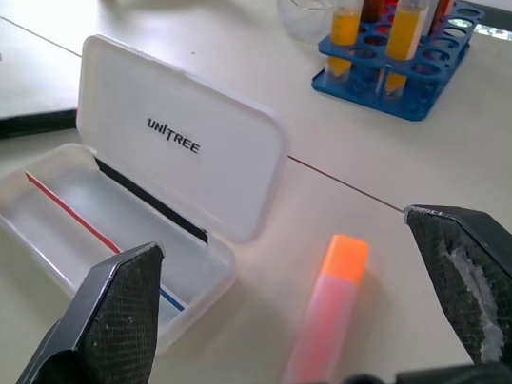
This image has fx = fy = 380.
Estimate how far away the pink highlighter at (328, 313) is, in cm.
23.9
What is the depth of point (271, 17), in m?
0.558
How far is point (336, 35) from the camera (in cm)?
38.7
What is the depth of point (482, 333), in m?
0.069
